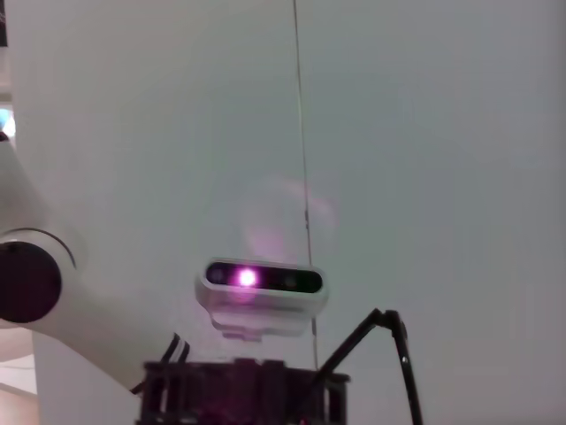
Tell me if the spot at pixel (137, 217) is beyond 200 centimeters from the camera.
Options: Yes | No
No
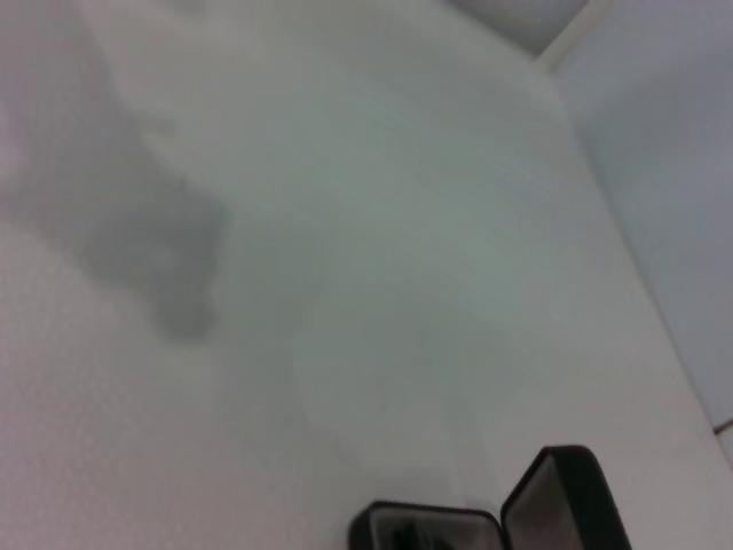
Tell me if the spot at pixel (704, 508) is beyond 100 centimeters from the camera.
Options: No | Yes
No
